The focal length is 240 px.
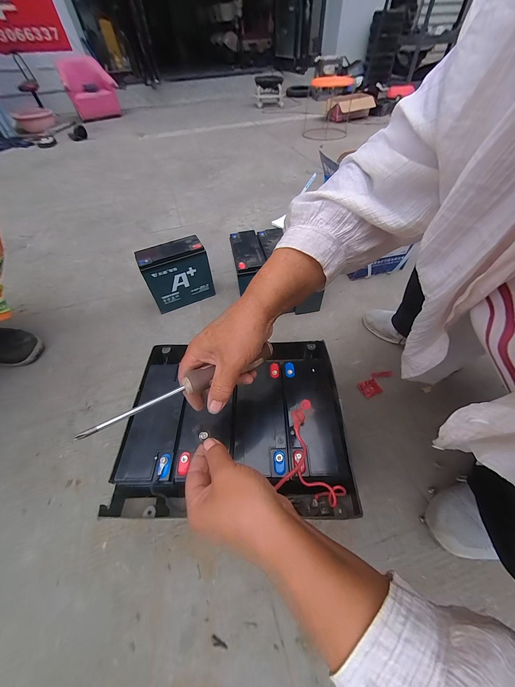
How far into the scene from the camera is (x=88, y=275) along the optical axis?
2.966 ft

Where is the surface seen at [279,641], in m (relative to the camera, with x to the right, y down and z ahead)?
(0.033, 0.440, 0.353)

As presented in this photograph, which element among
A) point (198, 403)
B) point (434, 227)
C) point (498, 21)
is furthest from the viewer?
point (198, 403)

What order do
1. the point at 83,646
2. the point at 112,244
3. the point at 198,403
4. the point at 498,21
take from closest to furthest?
the point at 498,21, the point at 198,403, the point at 83,646, the point at 112,244

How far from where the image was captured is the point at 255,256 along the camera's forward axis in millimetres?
637

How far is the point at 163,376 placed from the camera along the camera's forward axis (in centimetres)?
40.8

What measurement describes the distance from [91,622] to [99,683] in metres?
0.065

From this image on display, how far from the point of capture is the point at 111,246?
1048mm

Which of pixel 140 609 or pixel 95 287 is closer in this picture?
pixel 140 609

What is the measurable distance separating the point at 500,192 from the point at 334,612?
312 millimetres

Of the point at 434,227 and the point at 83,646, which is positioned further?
the point at 83,646

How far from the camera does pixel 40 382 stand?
61.7cm

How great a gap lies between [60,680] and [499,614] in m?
0.639

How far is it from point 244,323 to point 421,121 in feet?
0.760

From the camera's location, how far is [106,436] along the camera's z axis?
0.528m

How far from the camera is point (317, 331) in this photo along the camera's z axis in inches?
27.98

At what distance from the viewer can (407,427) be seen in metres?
0.539

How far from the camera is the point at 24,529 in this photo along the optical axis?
429 millimetres

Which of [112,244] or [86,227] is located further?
[86,227]

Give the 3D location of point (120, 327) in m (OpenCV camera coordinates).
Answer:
(-0.423, -0.049, 0.737)

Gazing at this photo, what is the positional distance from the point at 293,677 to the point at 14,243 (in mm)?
1665

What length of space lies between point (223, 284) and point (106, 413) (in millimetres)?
539

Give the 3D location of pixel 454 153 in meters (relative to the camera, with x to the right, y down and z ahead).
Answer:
(0.159, -0.153, 0.192)
